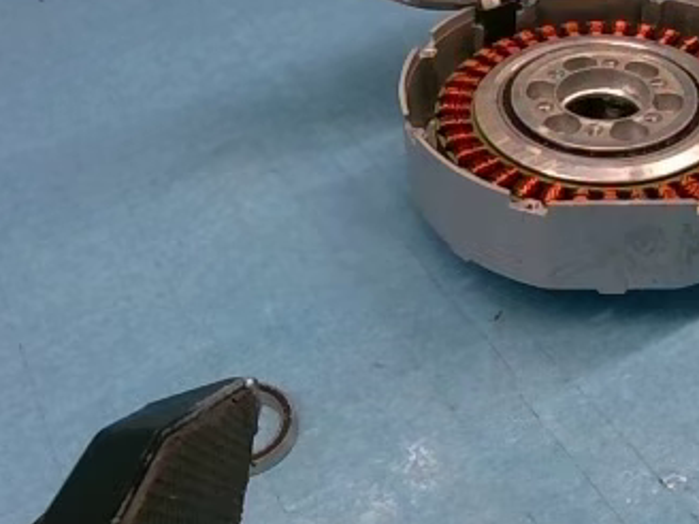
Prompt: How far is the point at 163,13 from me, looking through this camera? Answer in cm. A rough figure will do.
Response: About 30 cm

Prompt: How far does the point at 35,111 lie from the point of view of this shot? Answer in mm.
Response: About 267 mm

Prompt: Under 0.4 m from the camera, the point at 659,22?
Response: Yep

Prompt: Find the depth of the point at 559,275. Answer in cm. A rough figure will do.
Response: About 17 cm

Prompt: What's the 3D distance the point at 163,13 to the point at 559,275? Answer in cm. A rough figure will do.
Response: About 19 cm

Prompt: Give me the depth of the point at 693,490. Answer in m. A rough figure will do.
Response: About 0.15 m

